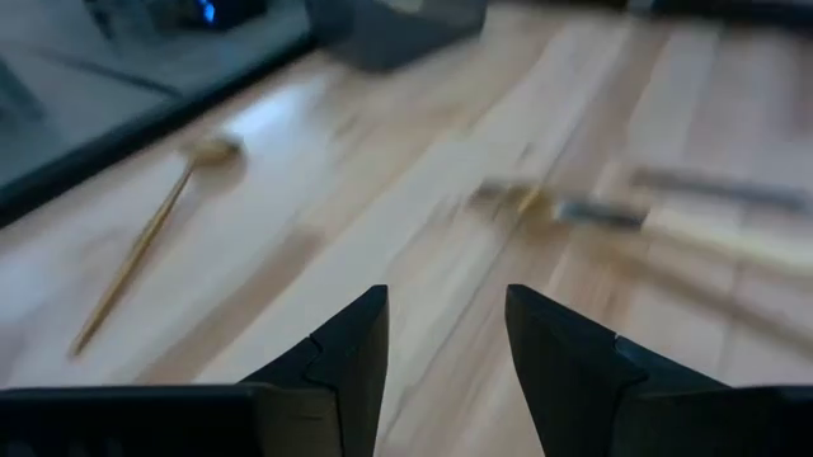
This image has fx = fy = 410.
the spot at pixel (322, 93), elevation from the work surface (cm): 0.0
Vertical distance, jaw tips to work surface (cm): 10.2
